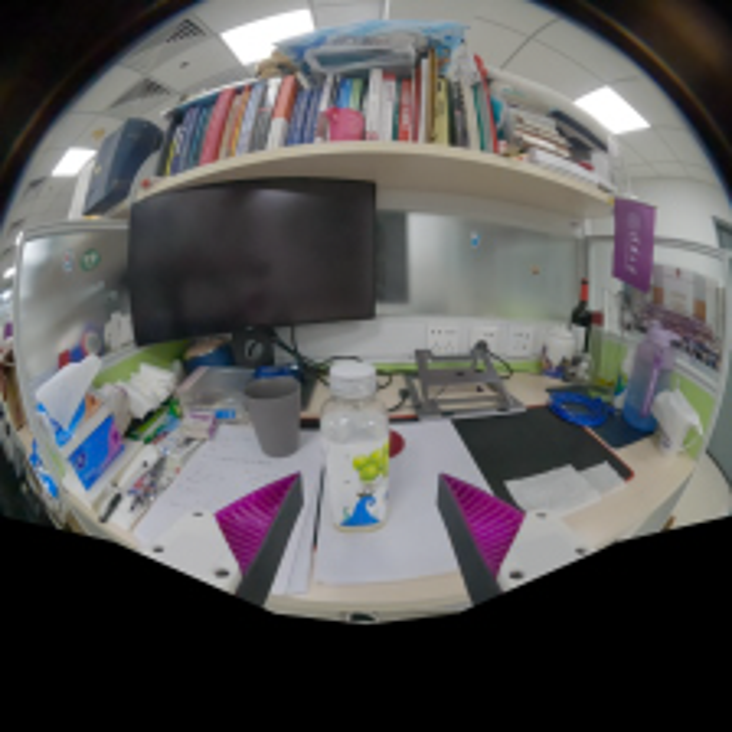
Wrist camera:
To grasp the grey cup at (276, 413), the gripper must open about 2.7 in.
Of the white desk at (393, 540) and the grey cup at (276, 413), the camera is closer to the white desk.
